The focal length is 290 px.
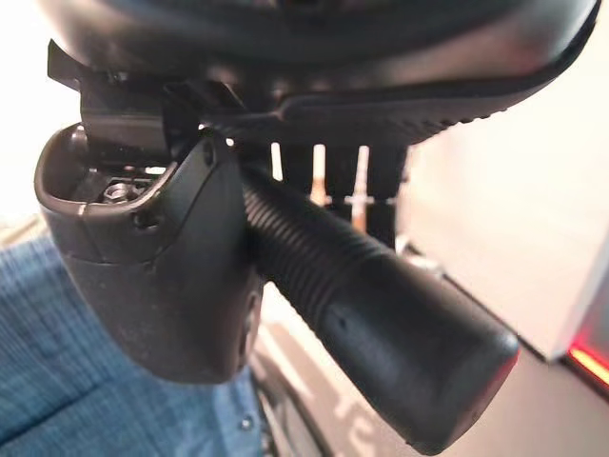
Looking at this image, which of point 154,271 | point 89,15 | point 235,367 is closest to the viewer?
point 89,15

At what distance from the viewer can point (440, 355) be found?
5.5 centimetres

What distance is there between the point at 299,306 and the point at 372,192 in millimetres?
67

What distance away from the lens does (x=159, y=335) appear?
7.1cm

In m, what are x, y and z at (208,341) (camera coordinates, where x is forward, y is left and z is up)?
(0.076, 0.025, -0.027)

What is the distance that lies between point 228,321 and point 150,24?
0.216ft

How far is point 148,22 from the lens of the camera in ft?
0.135

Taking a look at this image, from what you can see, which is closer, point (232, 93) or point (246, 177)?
point (232, 93)

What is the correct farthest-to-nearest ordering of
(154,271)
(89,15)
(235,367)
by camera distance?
1. (235,367)
2. (154,271)
3. (89,15)

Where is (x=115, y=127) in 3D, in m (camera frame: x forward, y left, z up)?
(0.055, 0.036, 0.021)

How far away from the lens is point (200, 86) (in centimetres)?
5.7

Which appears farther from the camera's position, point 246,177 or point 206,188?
point 246,177

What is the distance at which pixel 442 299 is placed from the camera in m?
0.063

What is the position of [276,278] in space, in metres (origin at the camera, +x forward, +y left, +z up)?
(0.081, 0.008, -0.011)

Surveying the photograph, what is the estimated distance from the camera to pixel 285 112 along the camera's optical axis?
6.2cm

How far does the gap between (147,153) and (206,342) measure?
48 mm

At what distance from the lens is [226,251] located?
0.243 feet

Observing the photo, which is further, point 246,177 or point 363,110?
point 246,177

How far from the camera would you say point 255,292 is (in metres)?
0.091

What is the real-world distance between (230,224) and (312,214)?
24mm

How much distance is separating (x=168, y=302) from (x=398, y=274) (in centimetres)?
5.3

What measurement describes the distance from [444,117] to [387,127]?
1.3cm

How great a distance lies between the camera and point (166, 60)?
4.7 cm
